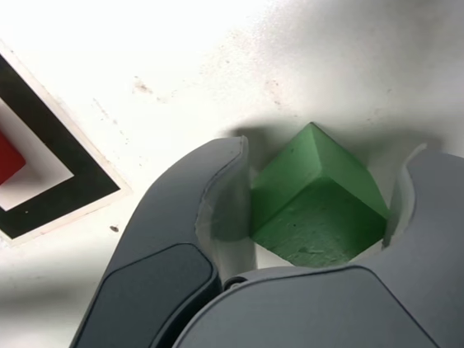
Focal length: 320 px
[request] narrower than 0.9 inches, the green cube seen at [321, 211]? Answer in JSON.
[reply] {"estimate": false}
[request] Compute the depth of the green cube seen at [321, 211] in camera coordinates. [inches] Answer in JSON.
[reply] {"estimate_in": 4.3}
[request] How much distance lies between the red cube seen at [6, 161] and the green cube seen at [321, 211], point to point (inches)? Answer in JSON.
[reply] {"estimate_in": 6.2}
